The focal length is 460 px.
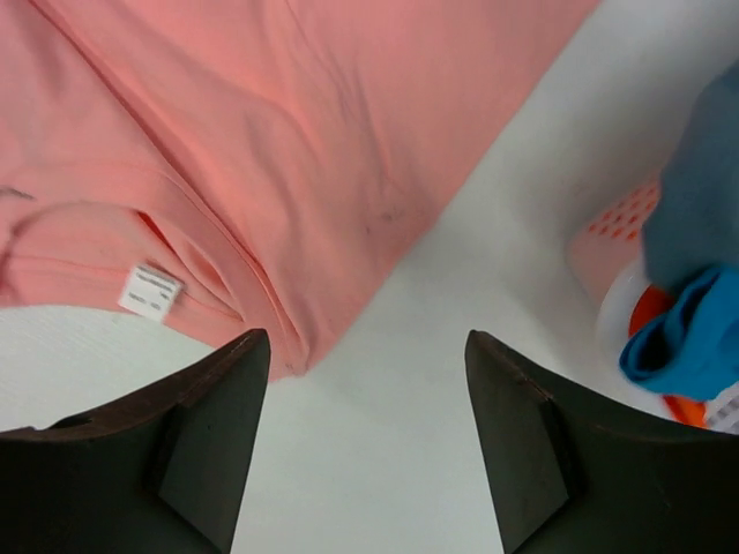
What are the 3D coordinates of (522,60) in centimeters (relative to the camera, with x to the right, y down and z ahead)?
(8.1, -11.1, 23.4)

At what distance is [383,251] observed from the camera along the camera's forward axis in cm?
26.3

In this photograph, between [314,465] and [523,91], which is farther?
[314,465]

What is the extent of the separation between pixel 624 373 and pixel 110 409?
6.77 inches

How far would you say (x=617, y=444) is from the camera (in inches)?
2.24

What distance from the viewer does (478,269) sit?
10.93 inches

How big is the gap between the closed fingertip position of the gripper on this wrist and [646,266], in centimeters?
10.8

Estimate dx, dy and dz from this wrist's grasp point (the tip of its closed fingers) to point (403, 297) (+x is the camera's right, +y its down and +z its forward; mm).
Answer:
(23, -7, 128)

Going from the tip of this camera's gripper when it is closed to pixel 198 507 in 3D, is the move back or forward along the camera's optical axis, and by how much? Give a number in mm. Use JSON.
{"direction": "back", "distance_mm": 60}

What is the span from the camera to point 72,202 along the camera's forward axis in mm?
226

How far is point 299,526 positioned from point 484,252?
0.804 feet

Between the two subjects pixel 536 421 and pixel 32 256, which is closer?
pixel 536 421

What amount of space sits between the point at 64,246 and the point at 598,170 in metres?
0.299

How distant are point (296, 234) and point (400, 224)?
0.058 meters

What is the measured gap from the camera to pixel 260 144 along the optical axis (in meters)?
0.230

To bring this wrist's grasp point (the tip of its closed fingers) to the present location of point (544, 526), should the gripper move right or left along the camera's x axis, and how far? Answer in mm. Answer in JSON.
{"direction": "right", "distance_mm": 32}

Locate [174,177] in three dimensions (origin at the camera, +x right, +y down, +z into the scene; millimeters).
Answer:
(-96, -49, 228)

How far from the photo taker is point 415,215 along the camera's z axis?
25.7cm

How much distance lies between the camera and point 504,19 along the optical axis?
22.5 cm

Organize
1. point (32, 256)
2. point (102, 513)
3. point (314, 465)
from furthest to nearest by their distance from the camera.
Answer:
point (314, 465) → point (32, 256) → point (102, 513)

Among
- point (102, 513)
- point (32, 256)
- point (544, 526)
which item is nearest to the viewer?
point (102, 513)

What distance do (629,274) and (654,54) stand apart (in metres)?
0.146

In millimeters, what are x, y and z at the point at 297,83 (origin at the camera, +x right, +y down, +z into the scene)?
(-33, -93, 221)

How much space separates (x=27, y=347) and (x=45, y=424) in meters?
0.054

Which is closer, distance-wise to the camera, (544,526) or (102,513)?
(102,513)

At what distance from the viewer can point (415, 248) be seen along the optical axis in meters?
0.266

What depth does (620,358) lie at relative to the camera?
17.4 cm
